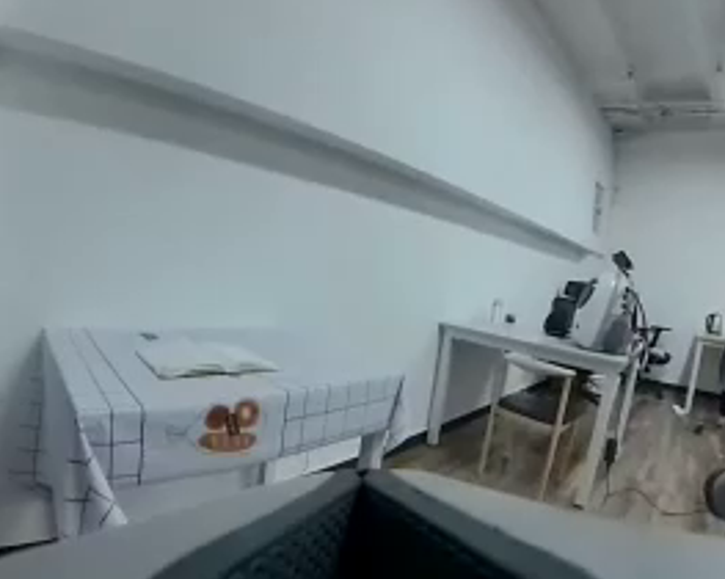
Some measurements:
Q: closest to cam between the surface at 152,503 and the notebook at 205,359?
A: The notebook at 205,359
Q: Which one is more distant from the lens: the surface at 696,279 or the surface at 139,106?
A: The surface at 696,279
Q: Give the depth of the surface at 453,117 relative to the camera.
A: 1.91 m
